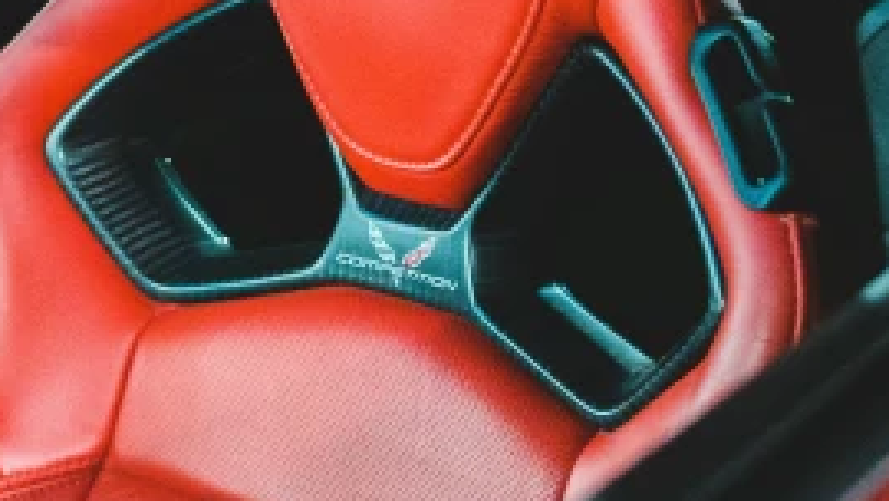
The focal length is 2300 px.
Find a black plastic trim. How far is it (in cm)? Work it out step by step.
Position in the image: (380, 225)
Endpoints: (44, 146), (722, 304)
Span in pixels = √((722 - 44)² + (304 - 146)²) = 696 px
Real span ≈ 30.3 cm
Distance from the camera = focal length × real span / span in pixels = 2300 × 30.3 / 696 = 100.1 cm
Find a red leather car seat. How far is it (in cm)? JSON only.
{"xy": [209, 423], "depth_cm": 101.6}
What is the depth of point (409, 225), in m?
0.98
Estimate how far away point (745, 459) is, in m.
0.73
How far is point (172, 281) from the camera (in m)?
1.06
